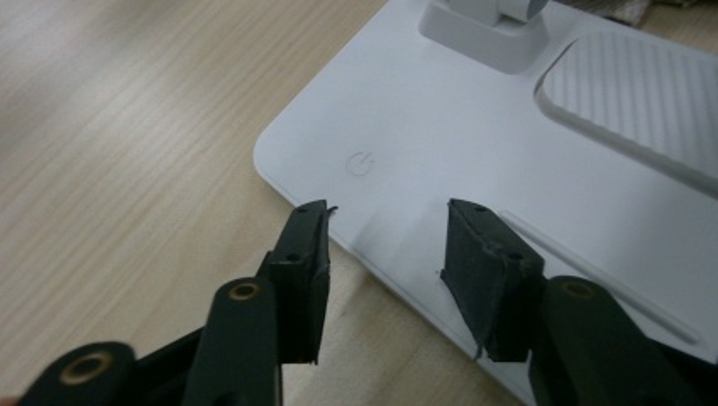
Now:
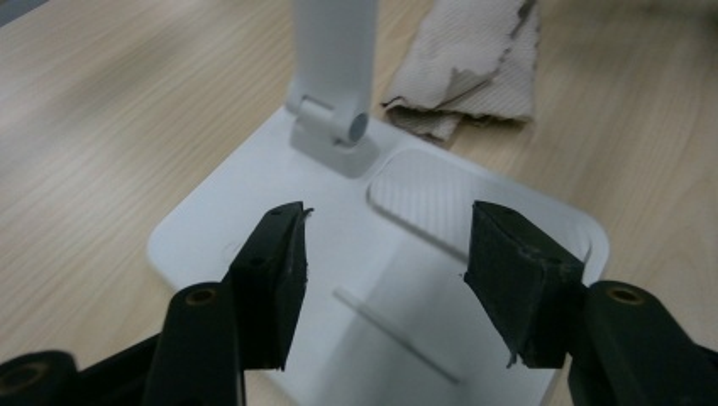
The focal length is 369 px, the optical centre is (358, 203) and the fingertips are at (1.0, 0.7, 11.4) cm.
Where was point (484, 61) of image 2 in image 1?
out of view
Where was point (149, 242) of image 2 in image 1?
[256, 150]
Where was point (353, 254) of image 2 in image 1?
[521, 170]
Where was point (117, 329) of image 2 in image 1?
[226, 248]
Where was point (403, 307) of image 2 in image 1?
[601, 239]
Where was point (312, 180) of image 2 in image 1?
[454, 77]
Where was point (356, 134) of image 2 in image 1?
[533, 8]
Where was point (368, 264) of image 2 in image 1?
[544, 183]
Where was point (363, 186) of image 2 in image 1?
[529, 84]
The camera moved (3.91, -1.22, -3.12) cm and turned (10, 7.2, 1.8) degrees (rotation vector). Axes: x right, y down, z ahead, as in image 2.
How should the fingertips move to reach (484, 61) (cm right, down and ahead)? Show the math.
Same point in image 1: out of view, so can't triangulate
Depth ≈ 22.1 cm
Right of the camera = (x - centre x) × depth / focal length = (484 - 358) × 22.1 / 369 = 7.5 cm
Down from the camera = (y - centre y) × depth / focal length = (61 - 203) × 22.1 / 369 = -8.5 cm
Offset = (right, down, depth) - fingertips = (7.5, -8.5, 22.1) - (1.0, 0.7, 11.4) = (6.5, -9.2, 10.7) cm
Between the fingers? no
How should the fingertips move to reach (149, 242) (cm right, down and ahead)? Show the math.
Same point in image 1: (256, 150)
Lens distortion: small
With the camera's turn undone = (256, 150) rotated by (-10, -7.2, -1.8) degrees = (204, 218)
Disparity in x = 204 - 149 = 55 px
Pixels from centre = 204 - 358 = -154 px
Depth = (focal length × move right - pixels from centre × move ahead) / disparity = (369 × 3.91 - (-154) × (-3.12)) / 55 = (1442.79 - 480.48) / 55 = 962.31 / 55 = 17.5 cm
Right of the camera = (x - centre x) × depth / focal length = (149 - 358) × 17.5 / 369 = -9.9 cm
Down from the camera = (y - centre y) × depth / focal length = (242 - 203) × 17.5 / 369 = 1.8 cm
Offset = (right, down, depth) - fingertips = (-9.9, 1.8, 17.5) - (1.0, 0.7, 11.4) = (-10.9, 1.1, 6.1) cm
Between the fingers? no
